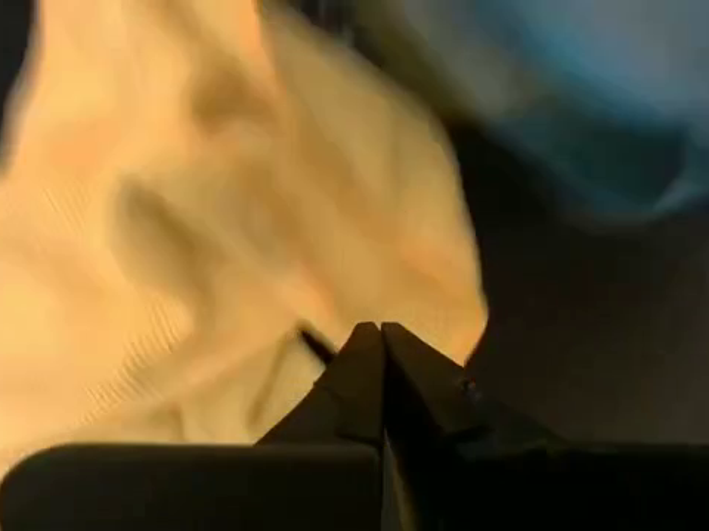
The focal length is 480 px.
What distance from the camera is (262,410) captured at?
0.496 feet

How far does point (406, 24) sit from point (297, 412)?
13.3cm

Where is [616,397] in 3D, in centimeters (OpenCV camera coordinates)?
(9.0, 4.6, 16.6)

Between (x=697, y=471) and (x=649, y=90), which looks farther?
(x=649, y=90)

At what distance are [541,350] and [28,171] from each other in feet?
0.57

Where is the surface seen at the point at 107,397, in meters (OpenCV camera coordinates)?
(-0.075, 0.040, 0.141)

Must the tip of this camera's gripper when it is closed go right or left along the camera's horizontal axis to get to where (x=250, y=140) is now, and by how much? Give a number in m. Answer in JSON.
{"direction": "left", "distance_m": 0.038}

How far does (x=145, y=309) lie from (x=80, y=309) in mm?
21

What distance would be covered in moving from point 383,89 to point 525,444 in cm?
12.1

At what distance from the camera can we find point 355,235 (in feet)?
0.49

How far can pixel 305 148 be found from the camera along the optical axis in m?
0.14

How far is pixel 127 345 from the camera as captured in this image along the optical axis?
0.459 feet

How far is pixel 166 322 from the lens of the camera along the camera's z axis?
0.14 meters

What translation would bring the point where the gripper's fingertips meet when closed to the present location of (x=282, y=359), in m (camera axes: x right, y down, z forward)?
(-0.029, 0.010, 0.042)

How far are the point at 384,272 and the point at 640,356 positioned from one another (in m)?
0.10

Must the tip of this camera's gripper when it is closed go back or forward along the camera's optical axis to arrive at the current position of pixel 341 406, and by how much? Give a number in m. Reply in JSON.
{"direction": "back", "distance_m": 0.043}

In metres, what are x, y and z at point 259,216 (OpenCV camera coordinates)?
(-0.029, -0.015, 0.147)

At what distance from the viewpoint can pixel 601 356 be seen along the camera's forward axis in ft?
0.54

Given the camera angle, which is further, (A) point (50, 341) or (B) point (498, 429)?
(A) point (50, 341)

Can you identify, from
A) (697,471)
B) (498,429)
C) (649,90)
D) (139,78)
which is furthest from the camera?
(649,90)

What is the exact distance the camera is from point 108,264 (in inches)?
5.44

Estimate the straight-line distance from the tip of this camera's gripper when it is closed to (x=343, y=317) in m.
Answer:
0.04

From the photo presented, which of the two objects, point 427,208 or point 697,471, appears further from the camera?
point 427,208

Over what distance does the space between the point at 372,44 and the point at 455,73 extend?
0.092 ft

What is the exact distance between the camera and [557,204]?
0.535 ft

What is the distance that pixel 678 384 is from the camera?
0.552 feet

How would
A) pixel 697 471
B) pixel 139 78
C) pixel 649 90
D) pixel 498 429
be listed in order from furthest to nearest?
pixel 649 90 → pixel 139 78 → pixel 498 429 → pixel 697 471
